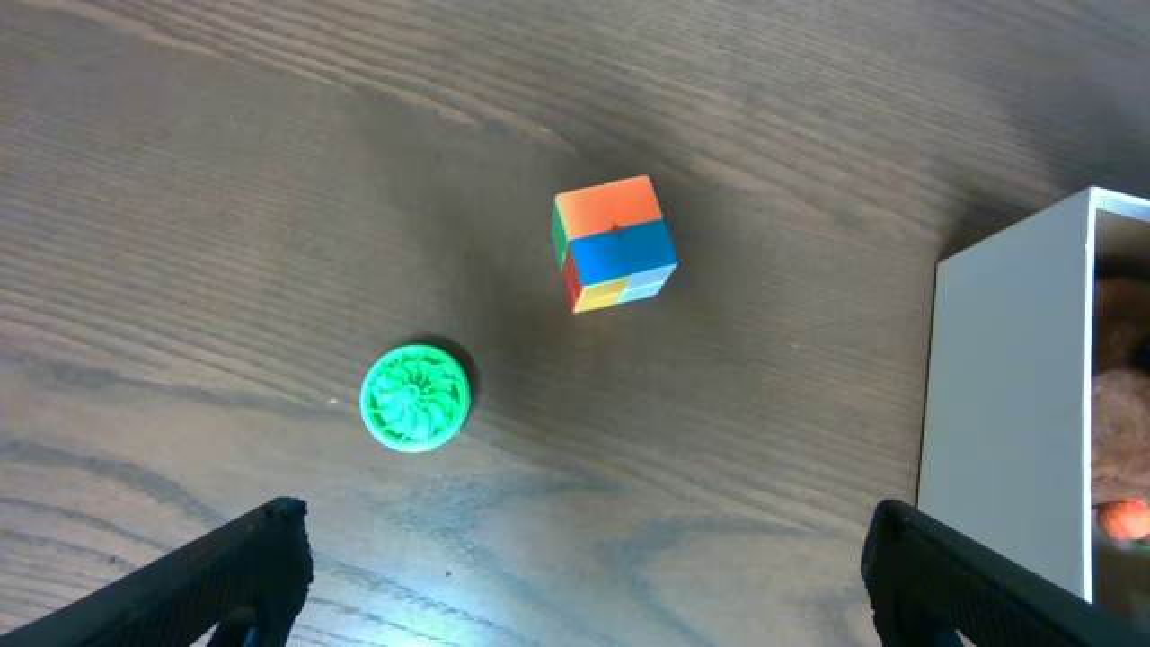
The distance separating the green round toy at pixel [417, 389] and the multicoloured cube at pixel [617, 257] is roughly 11.4 centimeters.
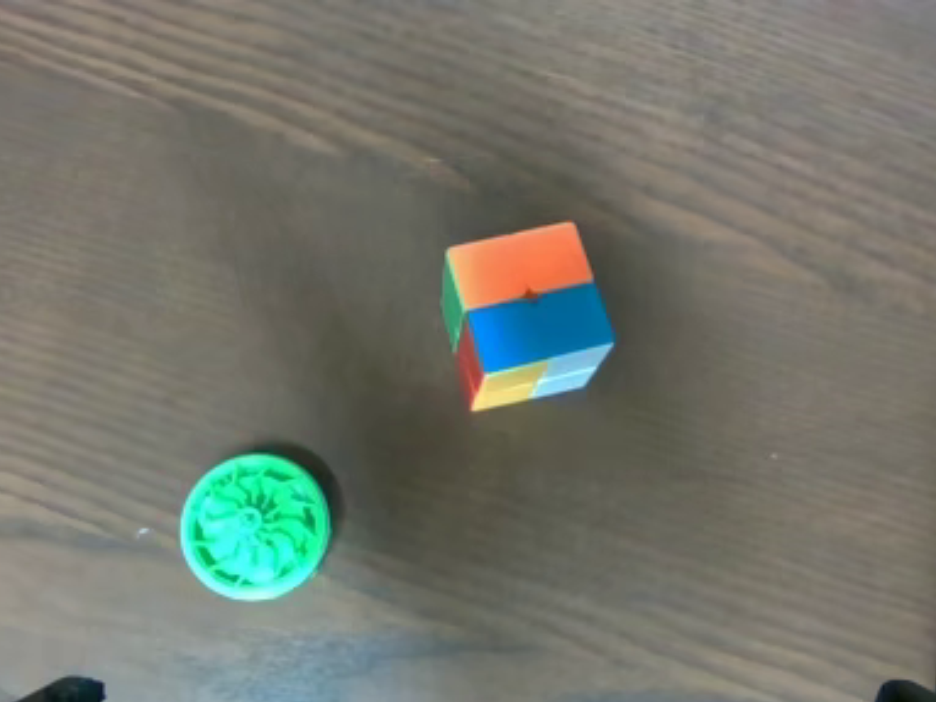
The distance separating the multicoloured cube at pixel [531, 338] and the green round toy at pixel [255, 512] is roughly 11.4 centimeters.
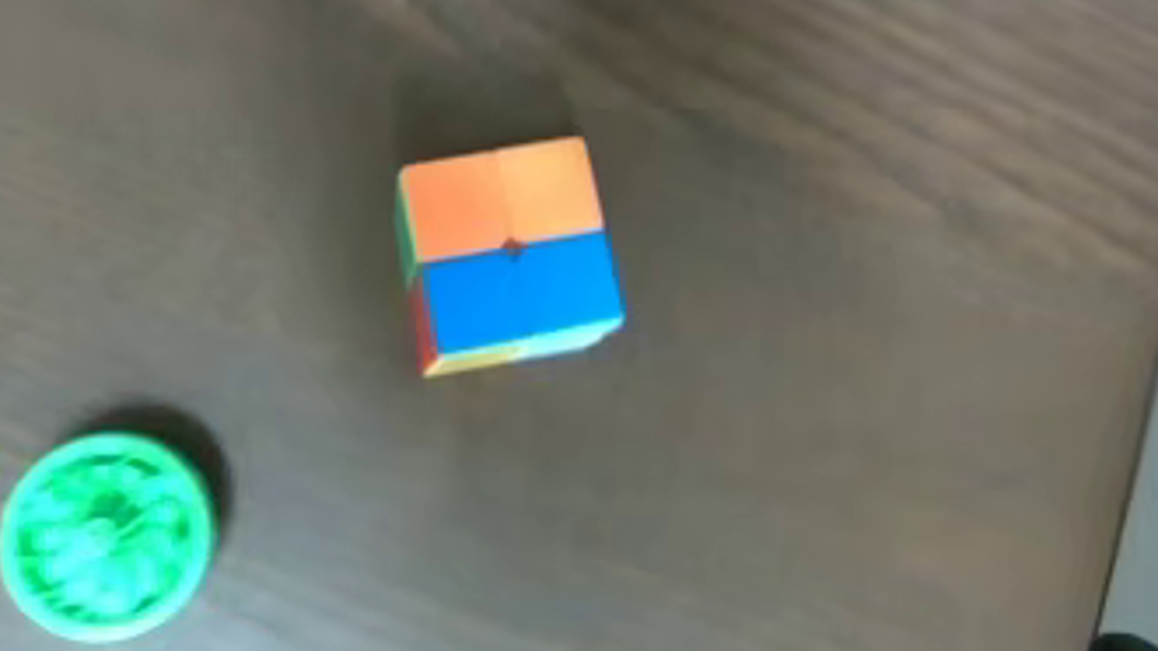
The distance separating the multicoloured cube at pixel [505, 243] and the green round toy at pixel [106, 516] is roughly 12.2 centimeters.
